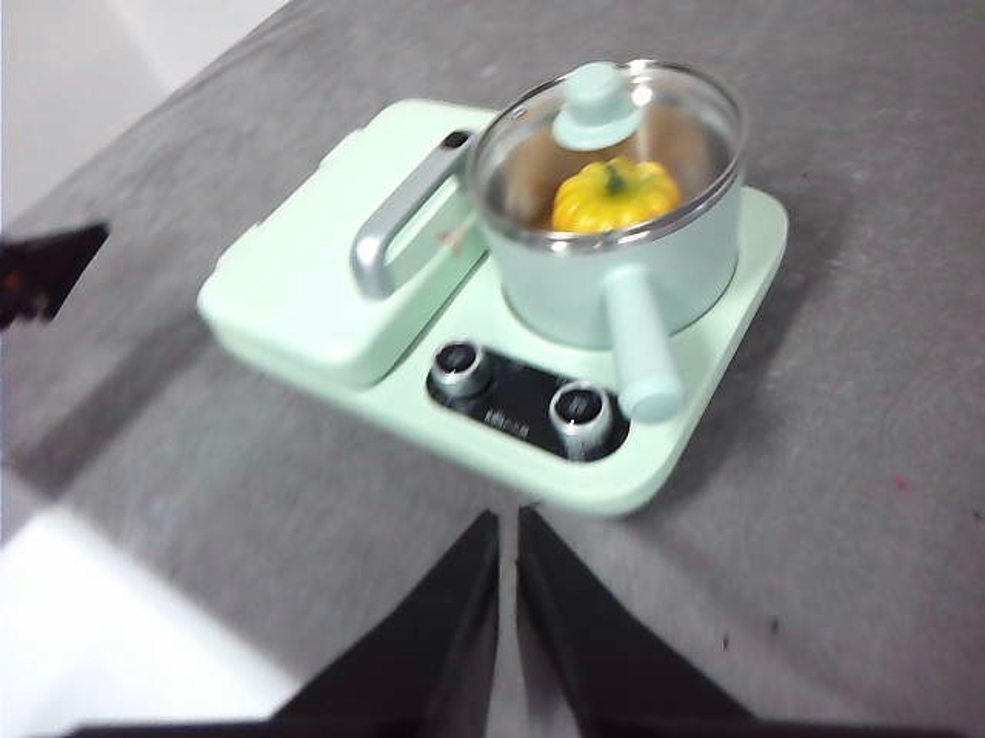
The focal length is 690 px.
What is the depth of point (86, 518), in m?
0.505
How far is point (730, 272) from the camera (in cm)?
42.5
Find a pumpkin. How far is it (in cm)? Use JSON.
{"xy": [616, 191], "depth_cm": 42.5}
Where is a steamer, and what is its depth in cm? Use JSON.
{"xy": [616, 283], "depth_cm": 36.6}
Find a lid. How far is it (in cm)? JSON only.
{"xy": [677, 129], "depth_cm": 41.1}
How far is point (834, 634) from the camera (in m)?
0.346
